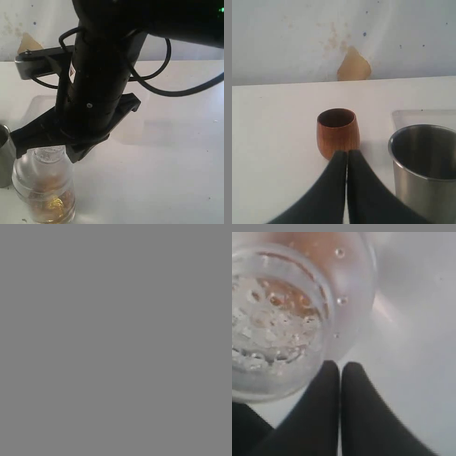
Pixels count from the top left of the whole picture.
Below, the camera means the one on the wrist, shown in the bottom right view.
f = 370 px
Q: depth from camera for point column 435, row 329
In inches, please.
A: 12.0
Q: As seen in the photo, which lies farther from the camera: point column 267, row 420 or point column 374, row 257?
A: point column 267, row 420
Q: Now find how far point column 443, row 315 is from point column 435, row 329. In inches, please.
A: 0.5
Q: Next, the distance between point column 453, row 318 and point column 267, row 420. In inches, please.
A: 7.3
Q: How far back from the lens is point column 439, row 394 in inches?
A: 12.4
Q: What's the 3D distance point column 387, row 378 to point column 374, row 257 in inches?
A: 4.0
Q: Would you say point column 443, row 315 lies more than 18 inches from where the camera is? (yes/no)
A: No.
